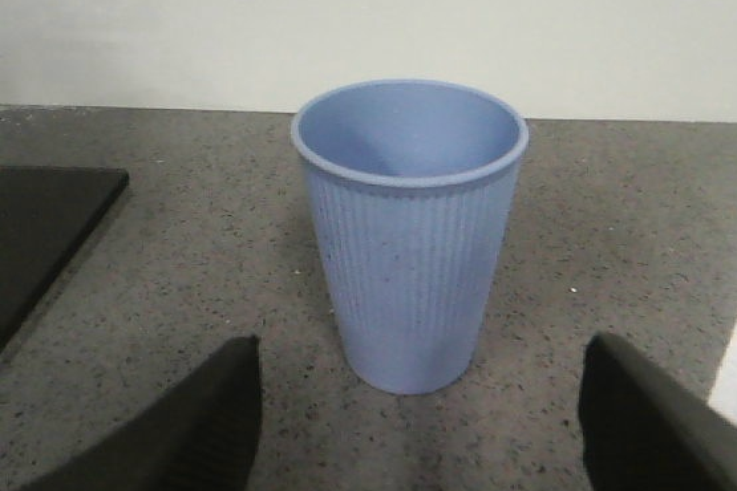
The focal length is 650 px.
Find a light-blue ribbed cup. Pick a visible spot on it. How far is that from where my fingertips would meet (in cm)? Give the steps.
Where the fingertips would meet: at (433, 381), depth ≈ 11.7 cm
Light-blue ribbed cup: at (412, 159), depth ≈ 25.3 cm
Ahead = object depth - fingertip depth = 25.3 - 11.7 = 13.6 cm
Right of the fingertips ≈ -0.8 cm
Down from the fingertips ≈ -4.9 cm
Total distance = √(ahead² + right² + down²) = √(13.6² + (-0.8)² + (-4.9)²) = 14.5 cm
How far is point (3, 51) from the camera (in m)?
0.46
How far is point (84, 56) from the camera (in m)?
0.46
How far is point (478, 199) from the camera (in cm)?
20.3
